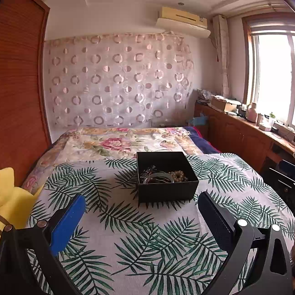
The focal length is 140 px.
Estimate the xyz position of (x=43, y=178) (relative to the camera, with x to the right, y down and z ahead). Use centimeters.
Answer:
(-58.7, 16.7, 61.7)

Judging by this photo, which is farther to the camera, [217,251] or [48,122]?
[48,122]

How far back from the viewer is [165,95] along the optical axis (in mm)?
2075

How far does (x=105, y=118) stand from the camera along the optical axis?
206.1 cm

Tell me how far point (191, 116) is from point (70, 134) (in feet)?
6.33

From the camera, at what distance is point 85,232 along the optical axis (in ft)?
0.67

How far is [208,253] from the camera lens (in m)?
0.17

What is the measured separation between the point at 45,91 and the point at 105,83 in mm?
1004

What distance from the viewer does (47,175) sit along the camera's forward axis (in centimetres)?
64.3

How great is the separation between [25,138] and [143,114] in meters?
1.72

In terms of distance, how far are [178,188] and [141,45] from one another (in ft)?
6.98

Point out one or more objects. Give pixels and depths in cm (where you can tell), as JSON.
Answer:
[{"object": "yellow plush toy", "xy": [6, 209]}, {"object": "black open box", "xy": [165, 190], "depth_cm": 27.3}, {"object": "floral quilt", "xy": [123, 143], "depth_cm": 122.0}]

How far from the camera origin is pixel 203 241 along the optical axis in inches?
7.80

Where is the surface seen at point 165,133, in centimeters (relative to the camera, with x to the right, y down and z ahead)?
(18.5, -14.2, 143.6)

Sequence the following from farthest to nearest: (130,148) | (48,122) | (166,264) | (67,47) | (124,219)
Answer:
1. (48,122)
2. (67,47)
3. (130,148)
4. (124,219)
5. (166,264)

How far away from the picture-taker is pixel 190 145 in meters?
1.24

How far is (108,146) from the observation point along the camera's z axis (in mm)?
1121

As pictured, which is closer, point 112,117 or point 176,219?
point 176,219
